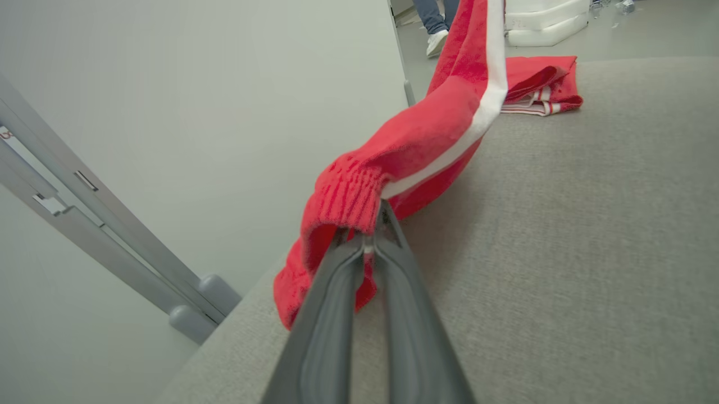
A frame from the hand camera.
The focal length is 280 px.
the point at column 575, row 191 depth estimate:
23 centimetres
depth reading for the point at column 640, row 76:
35 centimetres
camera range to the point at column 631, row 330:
14 centimetres
